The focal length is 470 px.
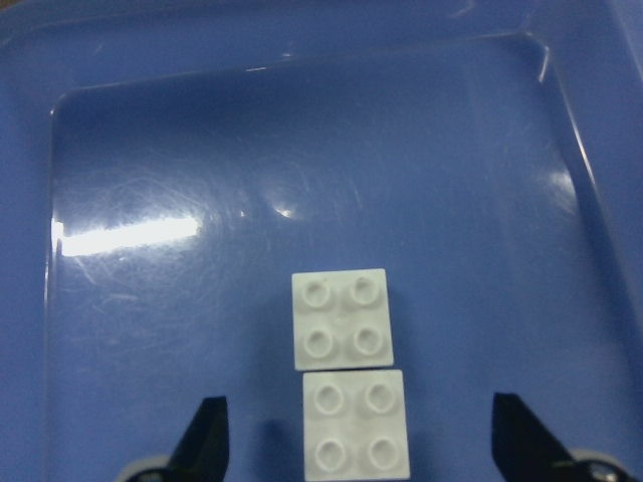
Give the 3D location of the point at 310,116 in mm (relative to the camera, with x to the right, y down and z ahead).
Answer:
(-5, -53, 199)

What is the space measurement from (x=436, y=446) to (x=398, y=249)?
0.07 m

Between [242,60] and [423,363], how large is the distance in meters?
0.15

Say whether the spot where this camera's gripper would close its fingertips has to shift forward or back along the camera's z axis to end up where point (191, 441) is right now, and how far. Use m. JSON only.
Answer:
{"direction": "back", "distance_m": 0.040}

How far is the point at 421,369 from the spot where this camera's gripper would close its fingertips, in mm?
28

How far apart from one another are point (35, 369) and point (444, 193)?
0.550 feet

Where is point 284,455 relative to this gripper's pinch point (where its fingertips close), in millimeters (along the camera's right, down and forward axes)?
(-25, 17, 2)

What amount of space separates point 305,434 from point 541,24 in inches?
7.61

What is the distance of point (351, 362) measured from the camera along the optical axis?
15.1 centimetres

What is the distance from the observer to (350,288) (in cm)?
15.7

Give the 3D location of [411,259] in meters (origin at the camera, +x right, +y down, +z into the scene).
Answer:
(0.034, 0.007, 0.181)

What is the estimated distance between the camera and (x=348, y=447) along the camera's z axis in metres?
0.14

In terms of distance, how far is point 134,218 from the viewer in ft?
0.61

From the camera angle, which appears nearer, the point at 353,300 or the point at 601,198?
the point at 353,300

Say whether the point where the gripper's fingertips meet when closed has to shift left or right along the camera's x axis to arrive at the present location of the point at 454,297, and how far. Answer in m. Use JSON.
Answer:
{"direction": "right", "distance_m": 0.038}

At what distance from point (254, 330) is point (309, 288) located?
32 mm

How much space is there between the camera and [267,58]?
20.5 centimetres

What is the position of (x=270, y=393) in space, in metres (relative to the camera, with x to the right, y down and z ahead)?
(-0.019, 0.055, 0.168)

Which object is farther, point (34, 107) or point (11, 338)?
point (34, 107)

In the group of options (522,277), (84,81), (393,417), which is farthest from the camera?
(84,81)

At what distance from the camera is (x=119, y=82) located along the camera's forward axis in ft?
0.67

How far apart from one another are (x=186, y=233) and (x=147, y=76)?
0.245ft

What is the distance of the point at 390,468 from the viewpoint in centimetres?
14.3

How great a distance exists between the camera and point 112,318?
0.576ft

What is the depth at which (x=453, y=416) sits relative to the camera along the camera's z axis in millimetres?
165

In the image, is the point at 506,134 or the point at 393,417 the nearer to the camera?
the point at 393,417

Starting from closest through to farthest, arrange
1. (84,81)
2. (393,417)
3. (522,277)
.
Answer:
1. (393,417)
2. (522,277)
3. (84,81)
